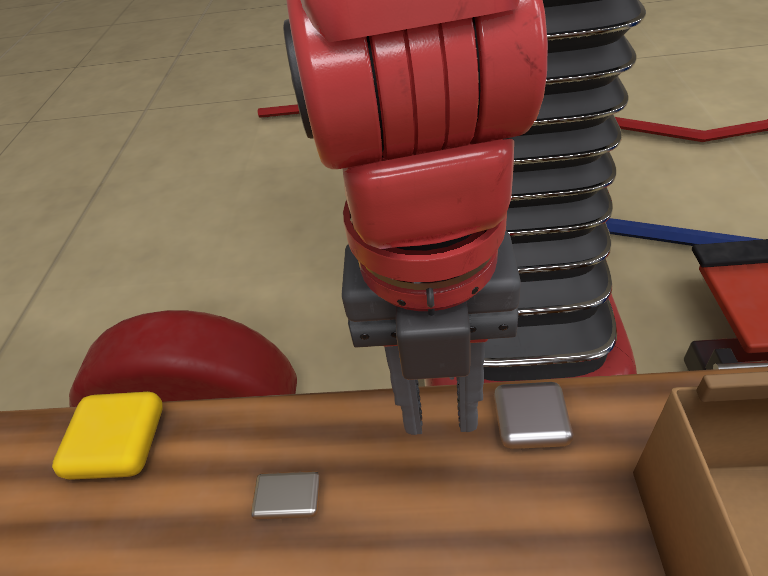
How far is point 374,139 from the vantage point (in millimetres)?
177

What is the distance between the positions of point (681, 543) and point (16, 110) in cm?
339.2

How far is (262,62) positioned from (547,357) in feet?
7.930

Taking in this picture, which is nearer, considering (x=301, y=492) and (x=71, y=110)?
(x=301, y=492)

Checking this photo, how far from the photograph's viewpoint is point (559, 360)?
110.4cm

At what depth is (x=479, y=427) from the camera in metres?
0.485

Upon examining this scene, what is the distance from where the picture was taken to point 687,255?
1624 millimetres

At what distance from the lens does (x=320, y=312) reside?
163.2 cm

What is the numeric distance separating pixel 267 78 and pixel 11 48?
76.20 inches

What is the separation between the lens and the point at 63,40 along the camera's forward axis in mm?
3452

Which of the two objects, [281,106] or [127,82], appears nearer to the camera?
[281,106]

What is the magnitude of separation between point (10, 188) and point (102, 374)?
5.052 ft

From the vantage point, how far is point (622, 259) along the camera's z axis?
1642mm

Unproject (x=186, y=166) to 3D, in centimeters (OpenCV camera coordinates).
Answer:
(-81.0, -49.8, 227.3)

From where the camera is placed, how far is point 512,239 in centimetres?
108.3

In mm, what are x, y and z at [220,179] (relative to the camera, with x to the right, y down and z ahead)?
(-642, -426, 2178)

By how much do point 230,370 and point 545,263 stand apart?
0.727 m

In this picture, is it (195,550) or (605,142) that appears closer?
(195,550)

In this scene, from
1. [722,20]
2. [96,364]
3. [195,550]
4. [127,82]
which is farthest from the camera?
[127,82]

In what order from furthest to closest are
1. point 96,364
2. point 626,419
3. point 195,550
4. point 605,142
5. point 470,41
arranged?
point 96,364, point 605,142, point 626,419, point 195,550, point 470,41

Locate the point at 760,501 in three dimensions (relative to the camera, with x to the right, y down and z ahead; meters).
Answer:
(0.281, 0.160, 0.414)

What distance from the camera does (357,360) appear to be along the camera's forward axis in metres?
1.496

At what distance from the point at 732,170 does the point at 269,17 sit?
266.6 centimetres
